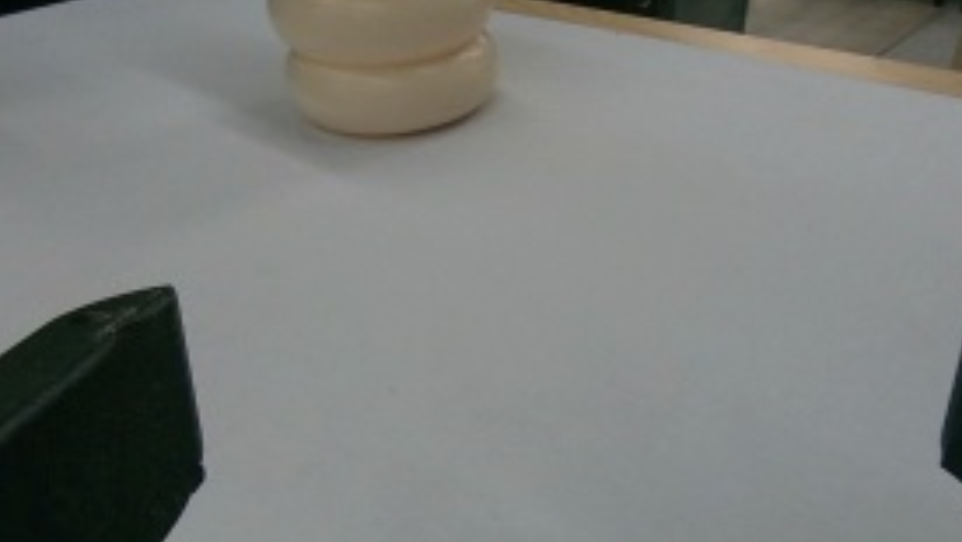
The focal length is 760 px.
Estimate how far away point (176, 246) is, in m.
0.279
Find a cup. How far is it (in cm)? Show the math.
Pixel: (383, 29)
Opposite edges: (274, 20), (487, 20)
Size in the image = 487 - 274 = 213 px
Actual size ~ 9.2 cm
Depth = focal length * actual size / size in the image = 760 * 9.2 / 213 = 32.8 cm
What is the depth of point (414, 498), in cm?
17.9
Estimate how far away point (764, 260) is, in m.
0.256
